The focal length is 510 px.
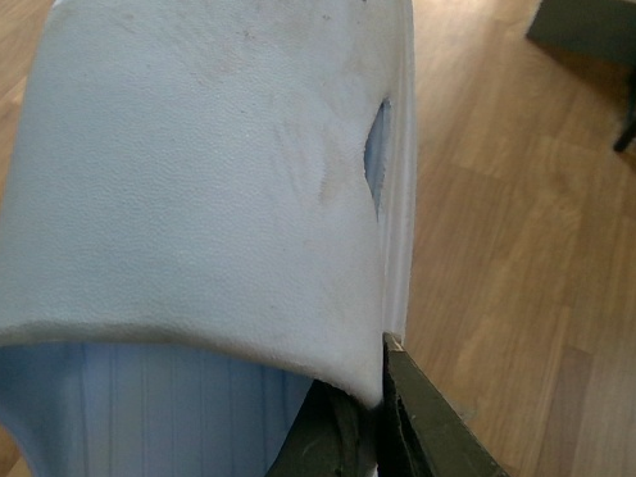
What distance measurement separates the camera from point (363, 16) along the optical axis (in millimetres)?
99

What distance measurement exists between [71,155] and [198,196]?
0.074 ft

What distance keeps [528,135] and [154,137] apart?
83.6 cm

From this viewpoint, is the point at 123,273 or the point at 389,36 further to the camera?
the point at 389,36

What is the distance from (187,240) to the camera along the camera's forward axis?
0.07 m

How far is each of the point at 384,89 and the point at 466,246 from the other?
635 millimetres

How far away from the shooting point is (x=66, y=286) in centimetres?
6.9

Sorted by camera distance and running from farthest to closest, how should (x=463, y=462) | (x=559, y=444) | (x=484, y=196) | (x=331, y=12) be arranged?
(x=484, y=196), (x=559, y=444), (x=331, y=12), (x=463, y=462)

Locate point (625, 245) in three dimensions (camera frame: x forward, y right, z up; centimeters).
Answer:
(71.0, 42.7, -1.0)

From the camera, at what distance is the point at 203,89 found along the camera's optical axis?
0.08 m

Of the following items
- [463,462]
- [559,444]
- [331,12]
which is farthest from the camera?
[559,444]

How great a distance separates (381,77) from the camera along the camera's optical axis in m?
0.10

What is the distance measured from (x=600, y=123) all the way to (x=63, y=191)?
3.019 feet

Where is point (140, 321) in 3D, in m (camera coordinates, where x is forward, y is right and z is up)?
(0.065, -0.023, -0.011)

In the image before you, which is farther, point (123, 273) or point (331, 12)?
point (331, 12)

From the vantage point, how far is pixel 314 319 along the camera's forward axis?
71 millimetres

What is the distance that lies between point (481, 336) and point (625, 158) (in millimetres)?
398

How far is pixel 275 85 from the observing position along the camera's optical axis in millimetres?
83

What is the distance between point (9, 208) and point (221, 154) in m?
0.04

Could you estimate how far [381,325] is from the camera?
8.4cm

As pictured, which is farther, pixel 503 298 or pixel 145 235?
pixel 503 298

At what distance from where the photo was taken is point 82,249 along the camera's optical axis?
70 mm

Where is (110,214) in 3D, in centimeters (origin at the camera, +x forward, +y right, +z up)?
(7.2, -2.9, 0.3)
